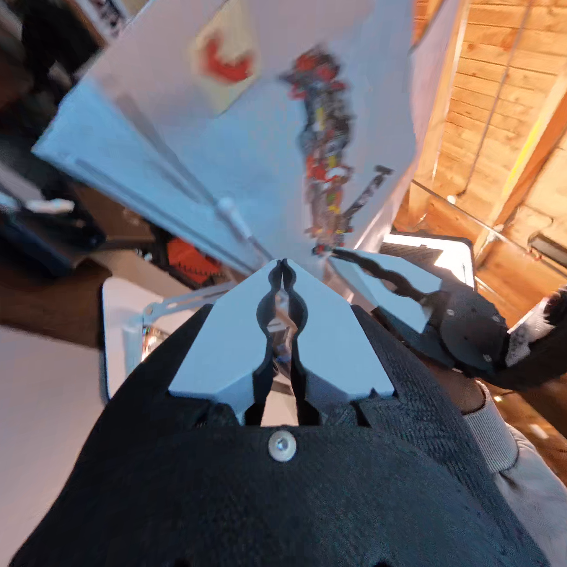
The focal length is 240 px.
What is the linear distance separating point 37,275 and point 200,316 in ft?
0.703

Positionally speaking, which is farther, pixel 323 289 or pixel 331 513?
pixel 323 289

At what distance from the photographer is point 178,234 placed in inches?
5.33

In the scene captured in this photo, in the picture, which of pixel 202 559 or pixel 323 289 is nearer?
pixel 202 559

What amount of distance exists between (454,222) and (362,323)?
4764 millimetres

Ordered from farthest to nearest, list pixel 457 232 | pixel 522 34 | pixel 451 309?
pixel 457 232 → pixel 522 34 → pixel 451 309

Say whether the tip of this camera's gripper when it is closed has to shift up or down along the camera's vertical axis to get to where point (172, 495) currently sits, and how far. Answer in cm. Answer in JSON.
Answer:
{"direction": "down", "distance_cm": 5.3}

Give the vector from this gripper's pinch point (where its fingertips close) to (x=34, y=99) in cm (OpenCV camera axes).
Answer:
(-131.7, -96.0, 110.6)

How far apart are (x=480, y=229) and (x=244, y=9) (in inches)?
176.60

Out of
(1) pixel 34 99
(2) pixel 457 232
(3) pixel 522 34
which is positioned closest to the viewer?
(1) pixel 34 99

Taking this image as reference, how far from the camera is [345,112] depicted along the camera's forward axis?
158mm

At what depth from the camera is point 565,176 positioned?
2226 mm

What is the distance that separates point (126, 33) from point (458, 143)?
4065 mm

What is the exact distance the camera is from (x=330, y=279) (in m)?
0.250

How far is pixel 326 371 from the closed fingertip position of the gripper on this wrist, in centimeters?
9.3

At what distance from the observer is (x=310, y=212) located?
183 millimetres

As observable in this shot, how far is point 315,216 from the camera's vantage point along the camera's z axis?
19.0 centimetres

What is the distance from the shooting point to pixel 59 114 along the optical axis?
93mm

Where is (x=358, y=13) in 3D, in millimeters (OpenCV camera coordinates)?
(40, -146, 128)

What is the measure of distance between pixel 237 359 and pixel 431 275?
0.217m

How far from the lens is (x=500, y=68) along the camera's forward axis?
2201mm

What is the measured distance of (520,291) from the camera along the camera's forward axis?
3470mm

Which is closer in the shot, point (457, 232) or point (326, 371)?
point (326, 371)

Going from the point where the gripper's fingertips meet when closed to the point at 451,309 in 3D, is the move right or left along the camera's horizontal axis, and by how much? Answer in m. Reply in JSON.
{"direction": "right", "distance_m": 0.144}

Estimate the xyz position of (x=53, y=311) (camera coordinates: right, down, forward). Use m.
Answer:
(-0.192, 0.024, 0.199)

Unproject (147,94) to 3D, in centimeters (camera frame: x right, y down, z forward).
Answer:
(-5.2, -7.3, 9.1)

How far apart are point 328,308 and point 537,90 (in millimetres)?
3376
